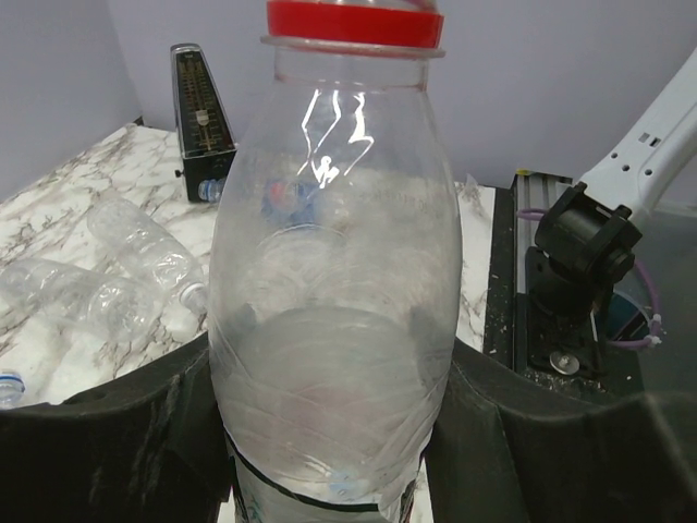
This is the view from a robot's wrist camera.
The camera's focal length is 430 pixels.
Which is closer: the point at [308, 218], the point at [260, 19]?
The point at [308, 218].

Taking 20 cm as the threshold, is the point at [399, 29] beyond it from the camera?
No.

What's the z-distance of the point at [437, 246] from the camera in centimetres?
8.3 cm.

